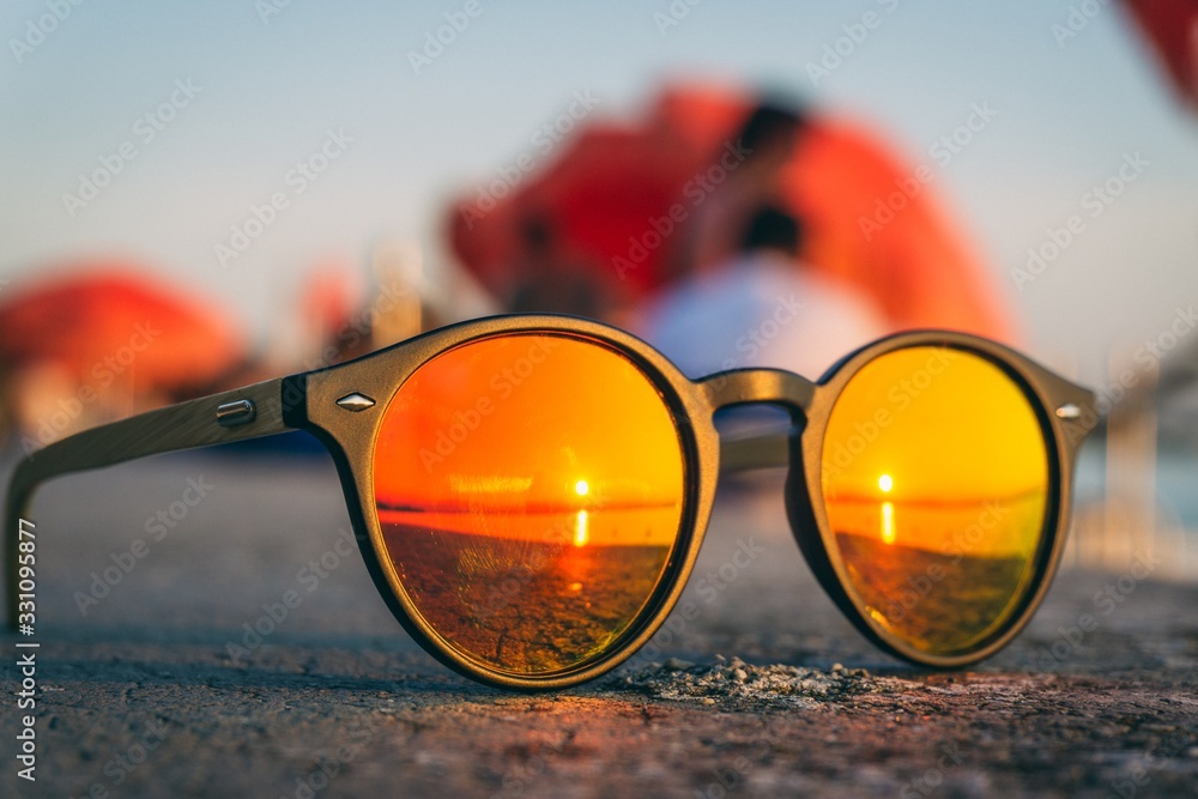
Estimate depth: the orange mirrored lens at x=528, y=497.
Approximately 7.4 in
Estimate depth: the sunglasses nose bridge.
Approximately 7.8 in
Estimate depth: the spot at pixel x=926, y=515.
Approximately 8.4 in
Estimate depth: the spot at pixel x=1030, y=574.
Approximately 8.4 in
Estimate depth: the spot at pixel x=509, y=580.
Approximately 7.3 in
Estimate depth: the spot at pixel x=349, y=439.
Approximately 7.1 in
